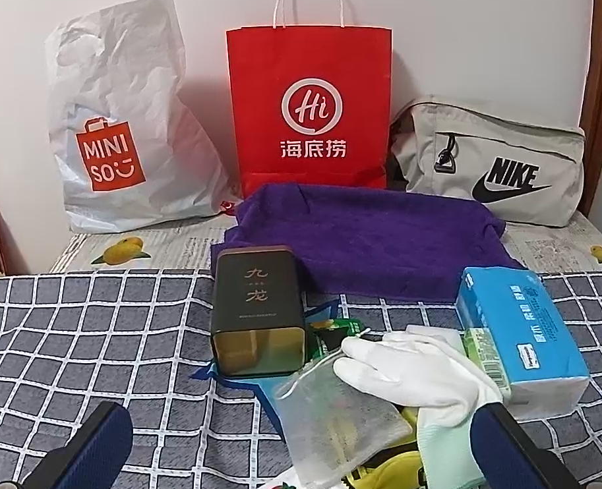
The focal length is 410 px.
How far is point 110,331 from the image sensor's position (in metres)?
0.391

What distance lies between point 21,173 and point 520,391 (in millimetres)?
879

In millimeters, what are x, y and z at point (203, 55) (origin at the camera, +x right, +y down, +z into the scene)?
(-161, -321, 614)

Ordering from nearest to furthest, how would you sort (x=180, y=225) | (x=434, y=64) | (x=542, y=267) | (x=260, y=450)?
(x=260, y=450), (x=542, y=267), (x=180, y=225), (x=434, y=64)

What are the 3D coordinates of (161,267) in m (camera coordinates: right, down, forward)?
(-0.176, 0.027, 0.494)

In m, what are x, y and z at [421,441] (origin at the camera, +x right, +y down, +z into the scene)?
(0.084, 0.135, 0.249)

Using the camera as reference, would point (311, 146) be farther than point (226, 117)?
No

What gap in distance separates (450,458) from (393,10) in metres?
0.658

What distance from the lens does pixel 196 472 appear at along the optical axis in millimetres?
254

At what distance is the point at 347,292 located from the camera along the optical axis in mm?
440

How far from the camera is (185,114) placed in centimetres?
52.2

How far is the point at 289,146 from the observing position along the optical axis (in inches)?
23.22

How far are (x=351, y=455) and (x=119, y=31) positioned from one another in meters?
0.498

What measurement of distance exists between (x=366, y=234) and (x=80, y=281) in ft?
1.230

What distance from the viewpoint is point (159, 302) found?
42.1 cm

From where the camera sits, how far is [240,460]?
0.276 m

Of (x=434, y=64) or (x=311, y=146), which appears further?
(x=434, y=64)

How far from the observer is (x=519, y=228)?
0.584m

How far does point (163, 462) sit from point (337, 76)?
505 millimetres

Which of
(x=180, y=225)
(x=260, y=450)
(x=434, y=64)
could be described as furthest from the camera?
(x=434, y=64)

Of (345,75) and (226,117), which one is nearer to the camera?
(345,75)

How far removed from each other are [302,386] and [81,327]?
262 mm

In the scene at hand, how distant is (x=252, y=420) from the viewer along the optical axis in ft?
1.009
